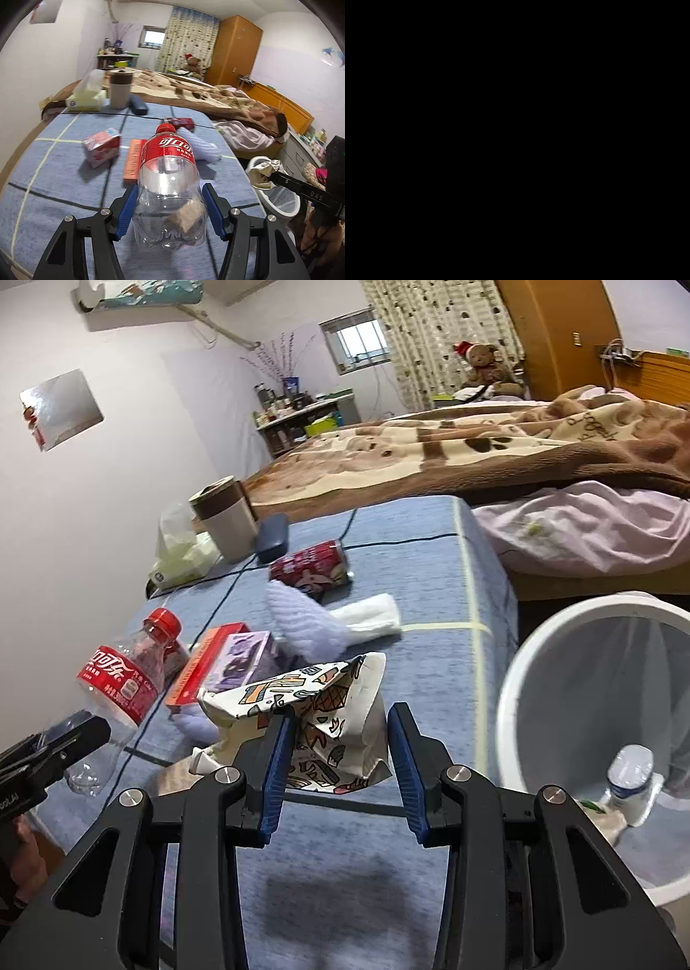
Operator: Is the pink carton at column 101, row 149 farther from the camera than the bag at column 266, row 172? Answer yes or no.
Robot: yes
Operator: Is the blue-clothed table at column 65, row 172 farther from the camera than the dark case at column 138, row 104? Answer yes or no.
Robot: no
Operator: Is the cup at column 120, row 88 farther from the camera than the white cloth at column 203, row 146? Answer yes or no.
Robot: yes
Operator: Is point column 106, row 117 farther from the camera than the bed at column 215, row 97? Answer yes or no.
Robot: no
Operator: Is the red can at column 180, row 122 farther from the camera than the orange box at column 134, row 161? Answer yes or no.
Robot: yes
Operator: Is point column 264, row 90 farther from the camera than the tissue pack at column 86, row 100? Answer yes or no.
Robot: yes
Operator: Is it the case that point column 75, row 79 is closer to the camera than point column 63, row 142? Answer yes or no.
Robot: no
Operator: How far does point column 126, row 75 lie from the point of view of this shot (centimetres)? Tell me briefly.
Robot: 36.3cm or so.
